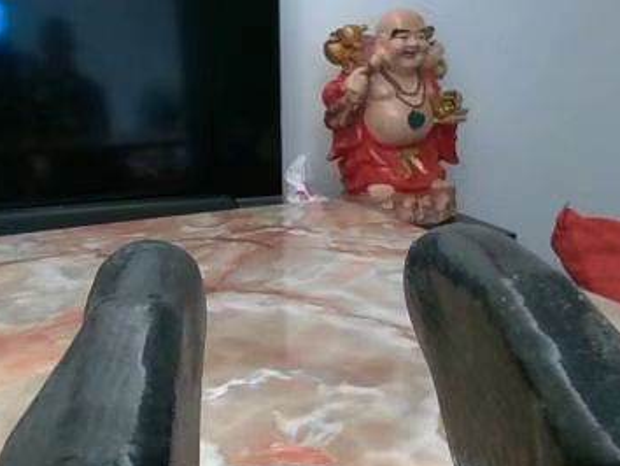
Out of the surface at (256, 426) and the surface at (307, 307), which one is the farther away?

the surface at (307, 307)

Which is more close to camera, the surface at (361, 270) or the surface at (270, 445)?

the surface at (270, 445)

Find the distance between the surface at (351, 274) and the camera. A rough figure will do. Don't use digits.

seven hundred three millimetres

Is the surface at (284, 452) less than 600 millimetres from the camera? Yes or no?

yes

camera to the surface at (242, 307) distance pls
A rough figure will do. Don't use digits.

six hundred seven millimetres

